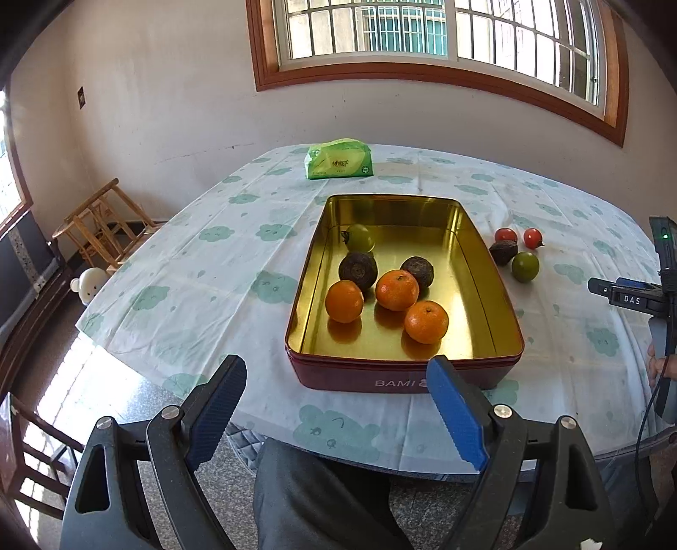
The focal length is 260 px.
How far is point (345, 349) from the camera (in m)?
0.22
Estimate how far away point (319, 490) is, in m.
0.18
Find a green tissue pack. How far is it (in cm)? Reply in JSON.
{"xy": [346, 157], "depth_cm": 47.5}
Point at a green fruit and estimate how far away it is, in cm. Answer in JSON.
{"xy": [525, 264], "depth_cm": 24.7}
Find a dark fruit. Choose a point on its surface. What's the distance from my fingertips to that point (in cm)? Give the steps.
Where the fingertips would meet: pixel (336, 355), depth ≈ 13.1 cm
Dark fruit: pixel (417, 266), depth ≈ 25.8 cm
Ahead = object depth - fingertip depth = 25.8 - 13.1 = 12.7 cm
Right of the fingertips ≈ 8.3 cm
Down from the fingertips ≈ -5.7 cm
Total distance = sqrt(ahead^2 + right^2 + down^2) = sqrt(12.7^2 + 8.3^2 + (-5.7)^2) = 16.2 cm
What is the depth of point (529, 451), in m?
0.05
